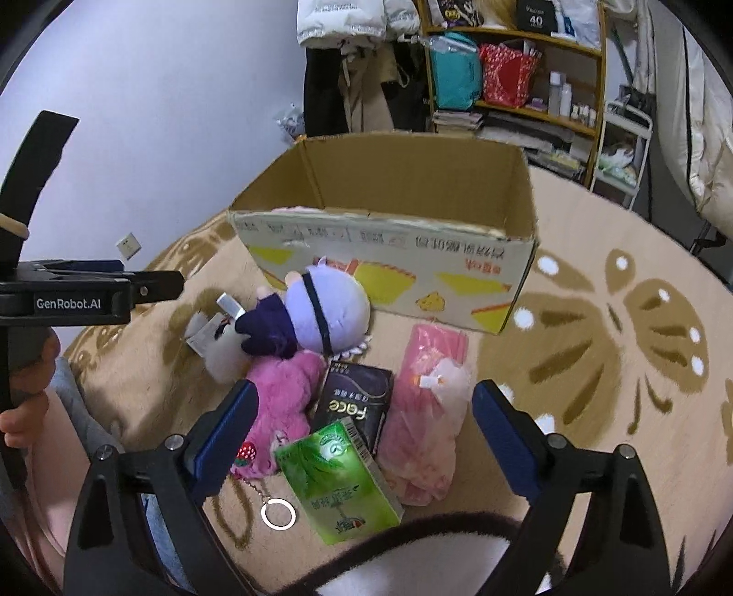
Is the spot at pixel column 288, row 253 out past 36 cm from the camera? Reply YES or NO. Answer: NO
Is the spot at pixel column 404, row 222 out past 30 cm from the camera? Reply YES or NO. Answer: NO
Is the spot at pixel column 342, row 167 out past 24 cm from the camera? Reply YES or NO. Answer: YES
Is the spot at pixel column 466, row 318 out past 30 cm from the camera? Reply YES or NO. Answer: NO
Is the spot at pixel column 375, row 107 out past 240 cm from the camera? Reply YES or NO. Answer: NO
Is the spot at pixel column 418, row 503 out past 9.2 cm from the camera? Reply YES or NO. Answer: YES
